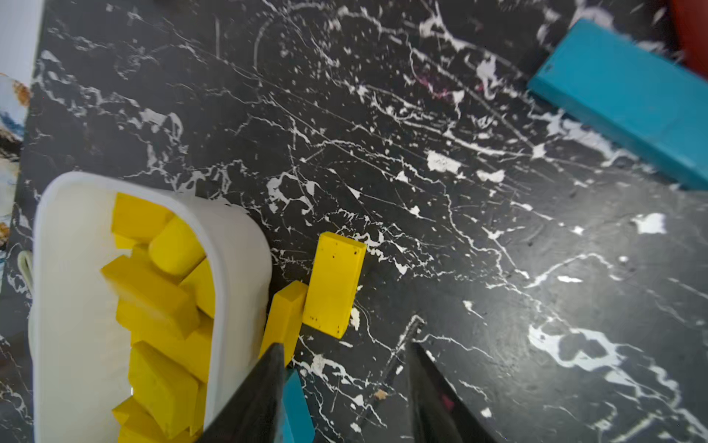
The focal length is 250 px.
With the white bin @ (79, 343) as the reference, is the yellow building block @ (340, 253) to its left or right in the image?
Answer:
right
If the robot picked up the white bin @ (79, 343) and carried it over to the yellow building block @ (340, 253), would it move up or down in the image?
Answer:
up
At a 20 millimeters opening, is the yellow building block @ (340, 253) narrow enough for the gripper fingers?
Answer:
no
